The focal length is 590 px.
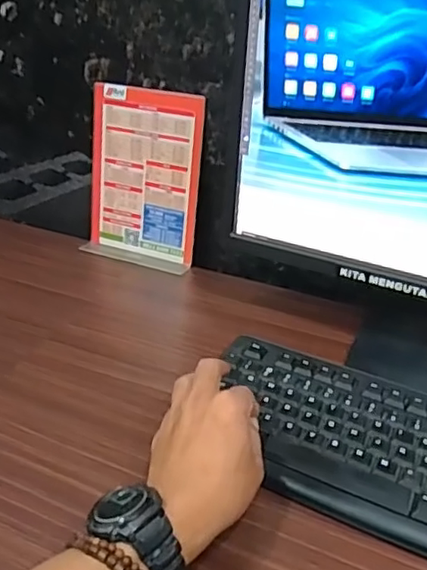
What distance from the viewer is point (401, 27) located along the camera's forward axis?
0.48 meters

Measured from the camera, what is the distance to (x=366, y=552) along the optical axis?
1.352ft

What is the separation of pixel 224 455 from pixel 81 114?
53.0 centimetres

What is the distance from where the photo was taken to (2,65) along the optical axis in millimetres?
777

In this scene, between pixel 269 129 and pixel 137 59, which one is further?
pixel 137 59

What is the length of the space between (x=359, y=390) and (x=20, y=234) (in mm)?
542

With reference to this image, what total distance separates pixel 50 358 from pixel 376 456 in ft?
1.01

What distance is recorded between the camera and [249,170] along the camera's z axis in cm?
59.1

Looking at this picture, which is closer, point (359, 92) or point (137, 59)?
point (359, 92)

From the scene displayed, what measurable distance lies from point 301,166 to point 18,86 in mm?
437

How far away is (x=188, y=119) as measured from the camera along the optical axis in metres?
0.70

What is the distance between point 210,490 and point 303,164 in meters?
0.32

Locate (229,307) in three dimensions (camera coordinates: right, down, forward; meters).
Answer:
(0.018, 0.025, 0.687)

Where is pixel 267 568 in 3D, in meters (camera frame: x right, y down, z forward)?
(0.036, 0.187, 0.403)

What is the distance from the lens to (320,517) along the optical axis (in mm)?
436

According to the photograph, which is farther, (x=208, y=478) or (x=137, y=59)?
(x=137, y=59)

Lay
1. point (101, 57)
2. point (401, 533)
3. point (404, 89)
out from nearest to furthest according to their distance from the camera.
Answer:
point (401, 533) < point (404, 89) < point (101, 57)

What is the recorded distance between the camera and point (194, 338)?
0.63 meters

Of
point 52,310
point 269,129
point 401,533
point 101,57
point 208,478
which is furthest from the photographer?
point 101,57

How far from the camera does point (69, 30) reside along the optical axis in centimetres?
71.5

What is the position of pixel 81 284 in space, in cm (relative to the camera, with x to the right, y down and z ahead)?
(-15.7, -0.1, 70.3)

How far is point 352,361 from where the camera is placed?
598 mm

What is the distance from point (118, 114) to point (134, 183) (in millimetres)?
86
